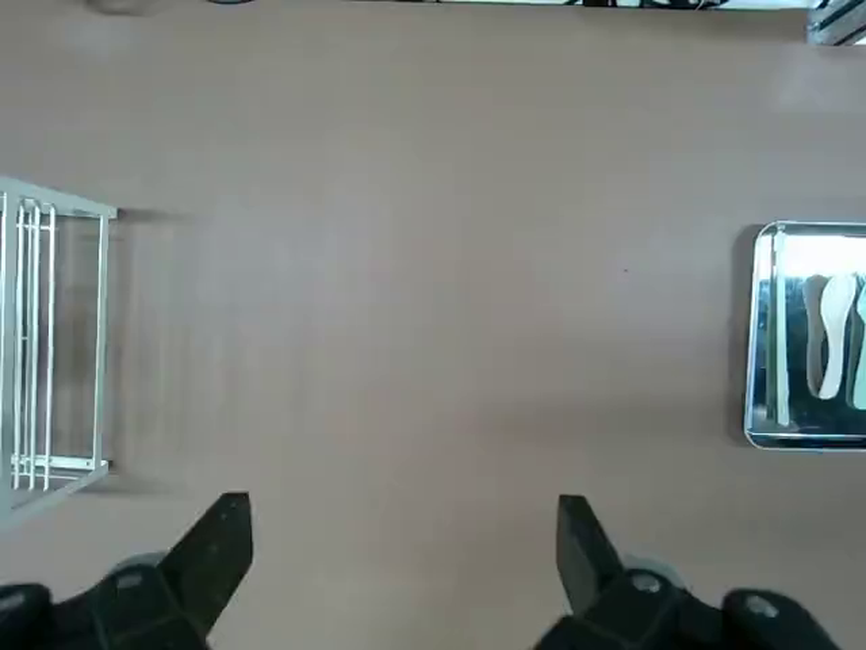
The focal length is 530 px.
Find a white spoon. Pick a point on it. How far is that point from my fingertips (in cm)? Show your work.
Where the fingertips would meet: at (407, 503), depth ≈ 15.6 cm
White spoon: at (836, 297), depth ≈ 61.2 cm
Ahead = object depth − fingertip depth = 61.2 − 15.6 = 45.6 cm
Right of the fingertips ≈ 48.1 cm
Down from the fingertips ≈ -9.2 cm
Distance = √(ahead² + right² + down²) = √(45.6² + 48.1² + (-9.2)²) = 66.9 cm
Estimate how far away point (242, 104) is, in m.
0.600
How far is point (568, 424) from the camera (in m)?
0.624
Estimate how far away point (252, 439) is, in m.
0.623
